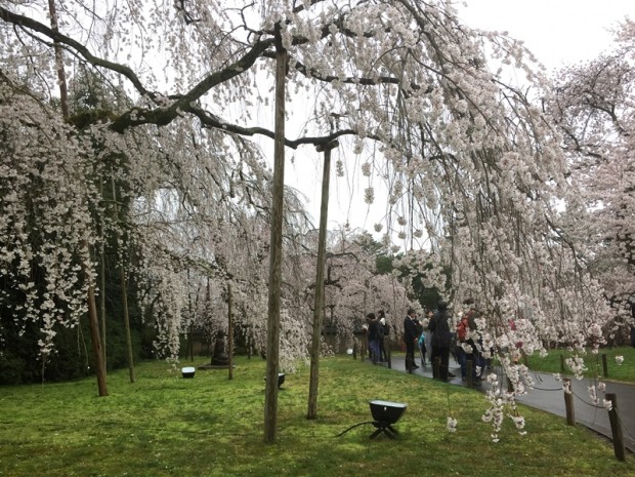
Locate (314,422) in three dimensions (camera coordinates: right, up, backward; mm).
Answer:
(-34, -2452, -7031)

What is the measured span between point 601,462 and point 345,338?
80.2 feet

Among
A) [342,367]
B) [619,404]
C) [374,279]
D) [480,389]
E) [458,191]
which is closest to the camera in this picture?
[458,191]

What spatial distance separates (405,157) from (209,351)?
2363cm

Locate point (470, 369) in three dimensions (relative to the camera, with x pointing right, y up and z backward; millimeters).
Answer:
(2671, -2287, -9172)

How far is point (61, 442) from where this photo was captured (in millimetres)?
6117

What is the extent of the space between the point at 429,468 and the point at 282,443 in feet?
5.65

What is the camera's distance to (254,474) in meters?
4.78

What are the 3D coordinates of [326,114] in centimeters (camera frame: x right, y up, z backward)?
(9, 128, -541)

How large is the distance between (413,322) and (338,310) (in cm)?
1511

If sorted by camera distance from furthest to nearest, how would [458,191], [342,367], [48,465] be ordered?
[342,367] → [48,465] → [458,191]

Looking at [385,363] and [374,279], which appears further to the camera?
[374,279]

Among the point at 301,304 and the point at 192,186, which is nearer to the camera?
the point at 192,186

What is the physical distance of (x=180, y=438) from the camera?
20.6 feet

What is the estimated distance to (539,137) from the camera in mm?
3418

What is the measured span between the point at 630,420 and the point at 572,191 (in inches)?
193

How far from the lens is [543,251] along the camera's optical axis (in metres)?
3.40

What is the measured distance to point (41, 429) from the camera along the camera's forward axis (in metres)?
6.95

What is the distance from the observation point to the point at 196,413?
7957 millimetres

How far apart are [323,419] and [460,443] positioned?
82.2 inches

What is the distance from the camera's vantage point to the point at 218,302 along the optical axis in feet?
66.8

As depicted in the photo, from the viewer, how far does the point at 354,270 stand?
87.6 ft

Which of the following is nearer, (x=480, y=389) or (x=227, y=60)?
(x=227, y=60)
